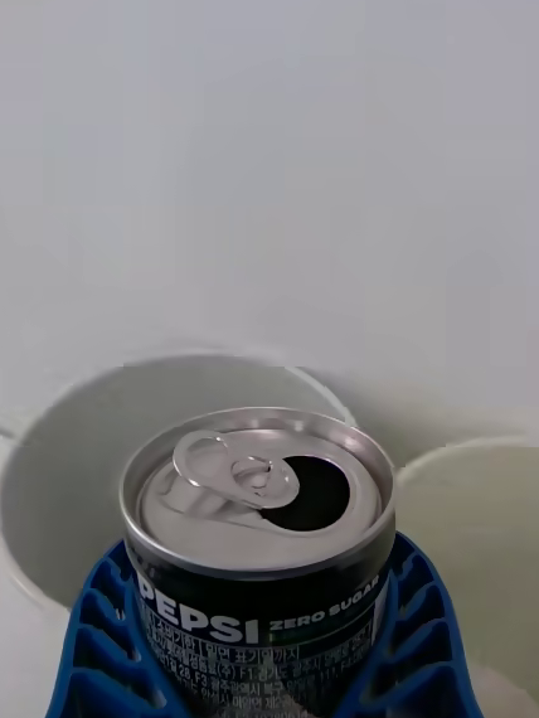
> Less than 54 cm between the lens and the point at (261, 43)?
Yes.
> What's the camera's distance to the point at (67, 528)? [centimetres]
32.3 cm.
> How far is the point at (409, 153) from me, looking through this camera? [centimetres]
25.1 cm.
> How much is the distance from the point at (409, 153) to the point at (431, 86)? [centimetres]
3.0 cm.
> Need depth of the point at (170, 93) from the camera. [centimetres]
28.7 cm.
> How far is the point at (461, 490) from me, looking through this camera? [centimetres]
29.6 cm.
